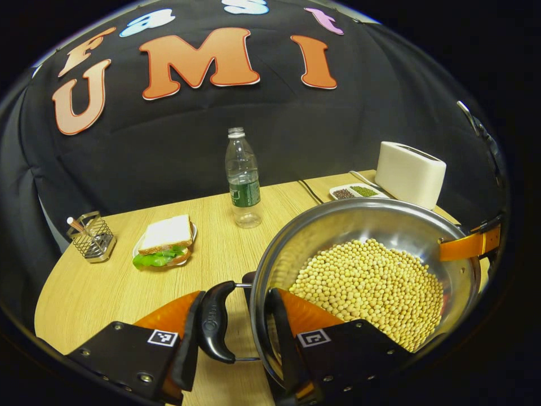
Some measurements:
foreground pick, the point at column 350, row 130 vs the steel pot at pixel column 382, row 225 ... the steel pot at pixel column 382, row 225
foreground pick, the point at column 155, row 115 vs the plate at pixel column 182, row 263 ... the plate at pixel column 182, row 263
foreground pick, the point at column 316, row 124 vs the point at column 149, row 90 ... the point at column 149, row 90
